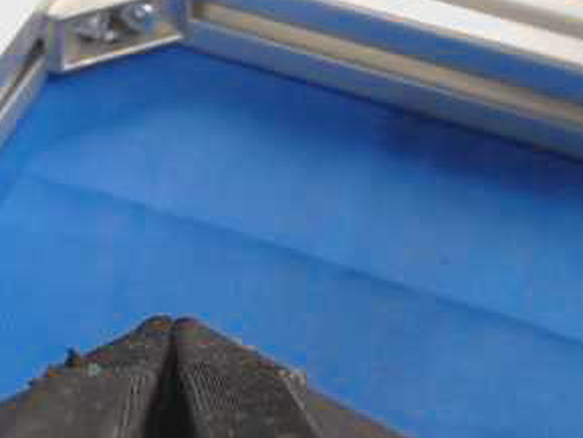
190 millimetres — is the spot at [557, 154] closer than that to the camera?
a: No
b: Yes
a
Give the depth of the spot at [178, 114] relative to the camera.
a: 315 millimetres
b: 186 millimetres
a
Say whether the spot at [222, 202] is located less than 200 millimetres from the camera that shot this.
a: Yes
b: No
b
depth of the spot at [471, 315]
a: 725 millimetres
b: 450 millimetres
c: 173 millimetres
d: 279 millimetres
d
need distance the spot at [557, 154] to the spot at [471, 315]
a: 123 millimetres
b: 257 millimetres
c: 28 millimetres
d: 58 millimetres
d
Where along the depth axis is the spot at [571, 67], counting from the camera?
a: 171 millimetres
b: 295 millimetres
b
